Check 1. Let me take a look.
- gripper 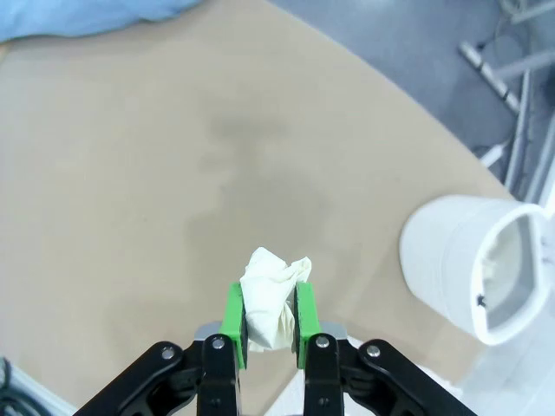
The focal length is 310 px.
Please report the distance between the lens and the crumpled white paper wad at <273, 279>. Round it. Around 5 inches
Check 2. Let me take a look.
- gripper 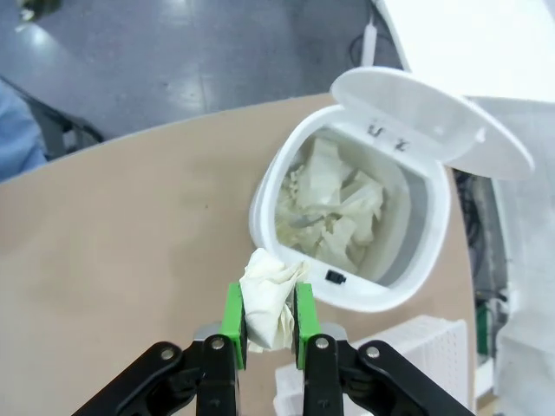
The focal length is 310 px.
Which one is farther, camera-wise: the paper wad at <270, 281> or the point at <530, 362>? The point at <530, 362>
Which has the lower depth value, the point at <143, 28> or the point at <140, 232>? The point at <140, 232>
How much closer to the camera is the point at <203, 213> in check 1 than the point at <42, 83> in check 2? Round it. 30 inches
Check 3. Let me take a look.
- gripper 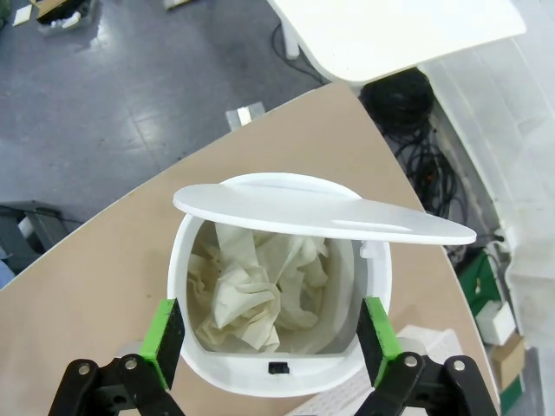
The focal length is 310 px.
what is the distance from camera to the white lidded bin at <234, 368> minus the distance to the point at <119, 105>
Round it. Around -38 inches
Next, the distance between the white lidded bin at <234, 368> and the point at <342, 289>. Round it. Around 4 inches
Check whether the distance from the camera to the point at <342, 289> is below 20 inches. Yes
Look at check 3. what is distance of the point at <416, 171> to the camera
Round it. Around 52 inches
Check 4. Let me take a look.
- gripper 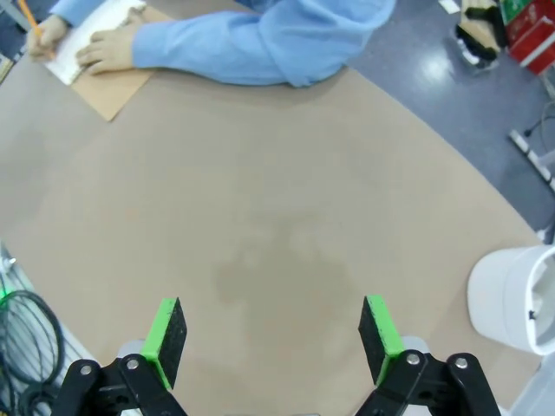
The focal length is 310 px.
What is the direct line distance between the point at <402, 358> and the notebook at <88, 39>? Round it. Around 26 inches
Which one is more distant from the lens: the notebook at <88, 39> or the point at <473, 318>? The notebook at <88, 39>
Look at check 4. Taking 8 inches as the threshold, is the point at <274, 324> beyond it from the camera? Yes
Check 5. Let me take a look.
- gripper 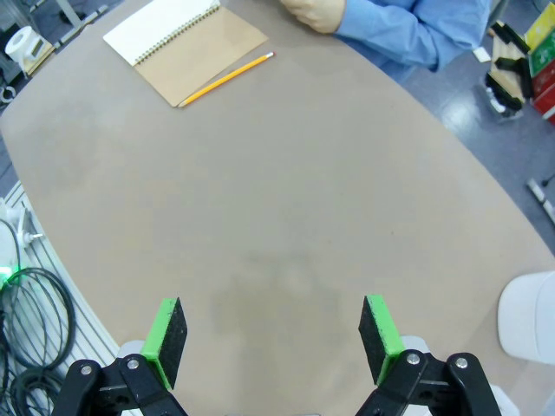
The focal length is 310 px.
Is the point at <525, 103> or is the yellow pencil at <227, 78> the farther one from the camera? The point at <525, 103>
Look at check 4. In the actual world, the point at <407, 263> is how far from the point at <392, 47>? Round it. Around 56 inches
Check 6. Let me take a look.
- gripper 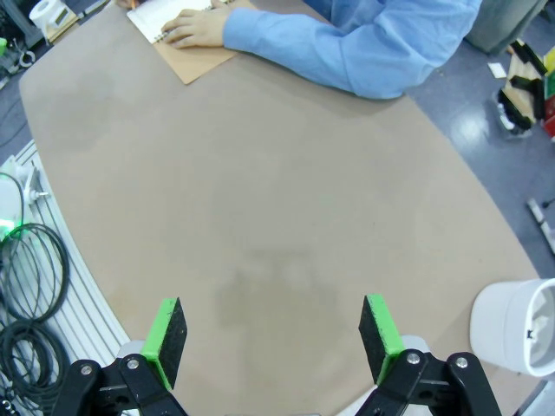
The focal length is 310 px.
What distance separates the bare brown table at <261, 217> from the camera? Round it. Around 18 inches
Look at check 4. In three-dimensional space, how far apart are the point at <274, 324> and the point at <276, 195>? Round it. Around 7 inches
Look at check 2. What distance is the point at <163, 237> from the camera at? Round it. Around 12 inches
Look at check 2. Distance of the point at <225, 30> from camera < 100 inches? Yes
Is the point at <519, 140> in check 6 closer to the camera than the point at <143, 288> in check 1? No
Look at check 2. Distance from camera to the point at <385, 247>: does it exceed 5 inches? Yes
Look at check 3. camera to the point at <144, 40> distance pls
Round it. Around 46 inches
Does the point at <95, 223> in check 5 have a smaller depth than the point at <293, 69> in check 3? Yes
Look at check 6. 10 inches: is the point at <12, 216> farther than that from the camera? Yes
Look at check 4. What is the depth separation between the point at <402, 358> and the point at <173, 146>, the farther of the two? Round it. Around 13 inches
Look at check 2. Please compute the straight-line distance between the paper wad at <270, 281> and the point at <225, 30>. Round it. Around 54 inches
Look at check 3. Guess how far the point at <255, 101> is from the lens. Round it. Around 49 inches
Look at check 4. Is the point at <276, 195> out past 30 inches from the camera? No
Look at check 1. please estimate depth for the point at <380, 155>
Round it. Around 13 inches
